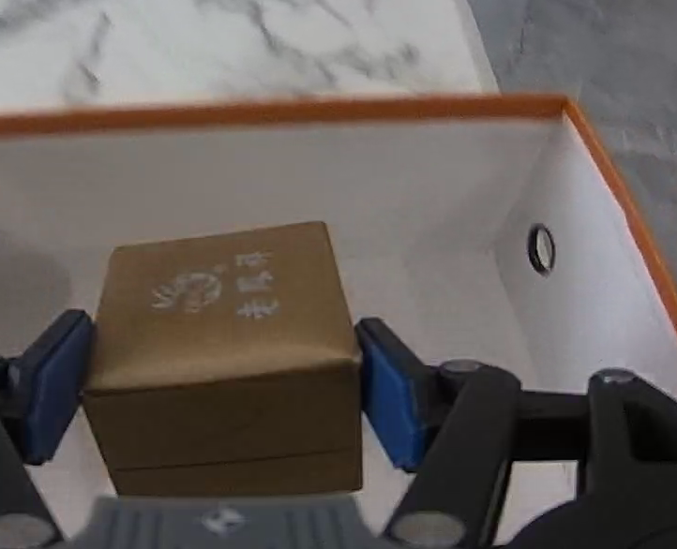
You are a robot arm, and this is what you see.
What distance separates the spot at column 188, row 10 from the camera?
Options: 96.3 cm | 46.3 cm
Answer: 46.3 cm
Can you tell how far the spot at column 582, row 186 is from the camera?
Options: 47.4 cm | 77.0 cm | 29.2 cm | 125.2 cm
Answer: 29.2 cm
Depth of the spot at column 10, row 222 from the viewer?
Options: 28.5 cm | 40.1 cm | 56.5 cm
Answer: 28.5 cm
